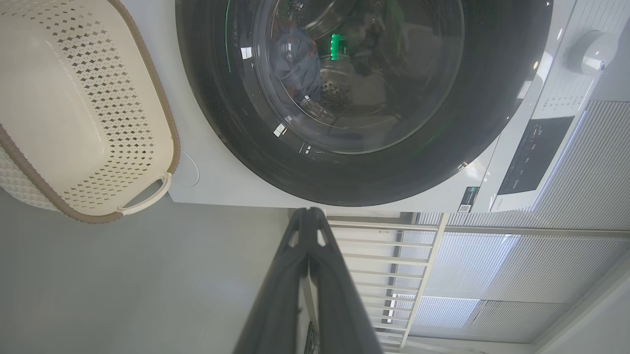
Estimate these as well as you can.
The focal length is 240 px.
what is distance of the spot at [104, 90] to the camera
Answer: 39.9 centimeters.
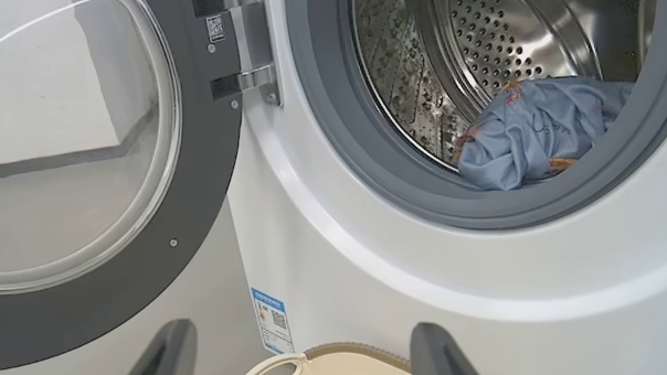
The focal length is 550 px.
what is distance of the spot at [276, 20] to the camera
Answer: 52.9 centimeters.
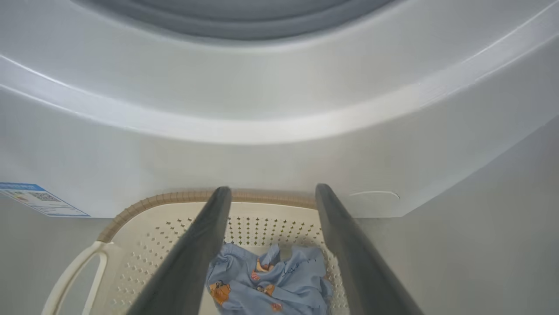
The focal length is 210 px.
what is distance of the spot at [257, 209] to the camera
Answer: 27.6 centimeters.
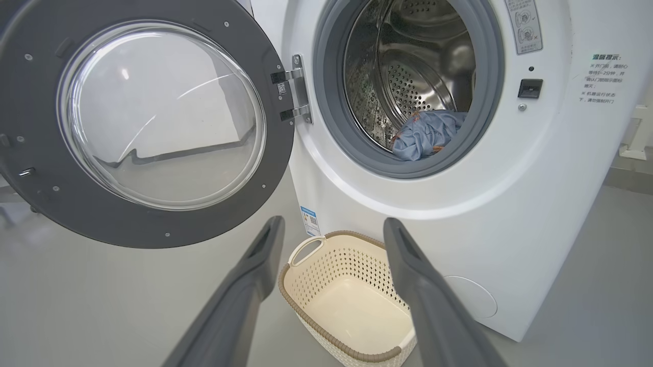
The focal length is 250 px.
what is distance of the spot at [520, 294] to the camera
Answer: 39.6 centimeters.
